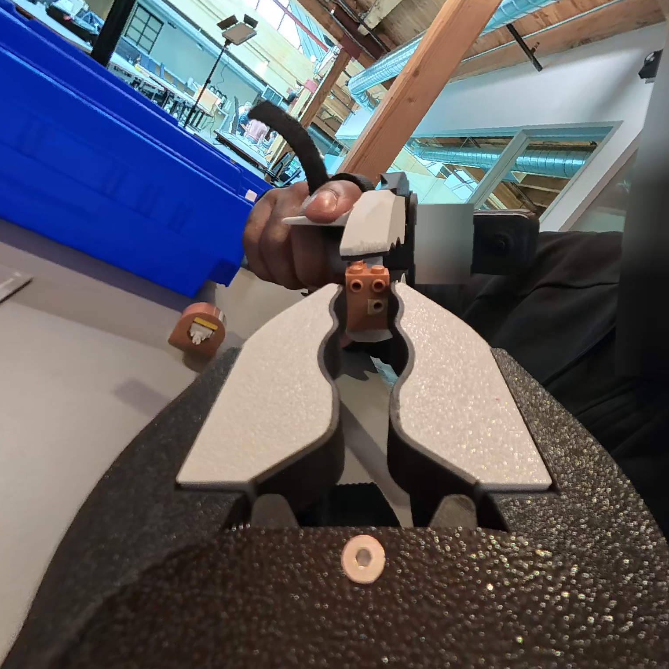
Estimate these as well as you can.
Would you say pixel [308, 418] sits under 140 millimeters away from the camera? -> yes
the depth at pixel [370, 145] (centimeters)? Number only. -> 167.0
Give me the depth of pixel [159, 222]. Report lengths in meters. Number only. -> 0.294
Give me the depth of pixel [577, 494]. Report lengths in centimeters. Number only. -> 5.8
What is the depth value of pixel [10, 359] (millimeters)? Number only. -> 182
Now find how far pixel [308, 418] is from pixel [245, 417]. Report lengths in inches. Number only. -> 0.5
